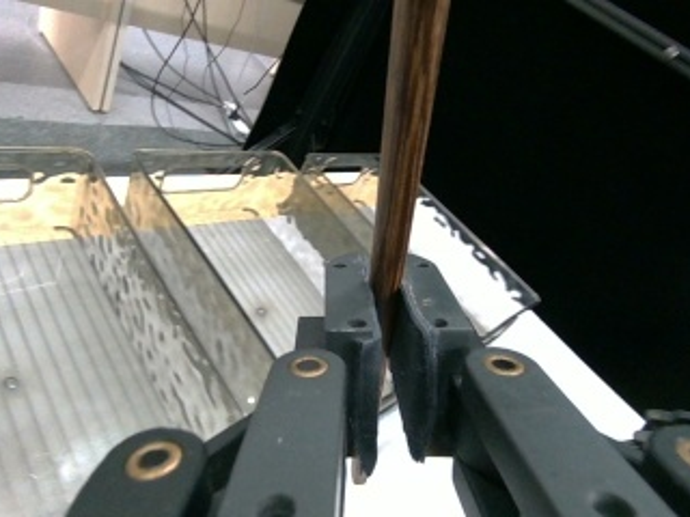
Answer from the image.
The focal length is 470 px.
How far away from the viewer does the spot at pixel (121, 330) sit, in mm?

The camera is 325 millimetres from the spot at pixel (121, 330).

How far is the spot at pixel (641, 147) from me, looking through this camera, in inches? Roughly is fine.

The camera is 42 inches from the spot at pixel (641, 147).

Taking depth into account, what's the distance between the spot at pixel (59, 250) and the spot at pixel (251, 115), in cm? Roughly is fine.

About 177 centimetres, straight-line.

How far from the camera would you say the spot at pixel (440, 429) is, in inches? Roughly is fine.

Roughly 3 inches from the viewpoint.

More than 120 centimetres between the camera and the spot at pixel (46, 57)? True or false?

true

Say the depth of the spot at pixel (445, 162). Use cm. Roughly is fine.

Looks like 134 centimetres.

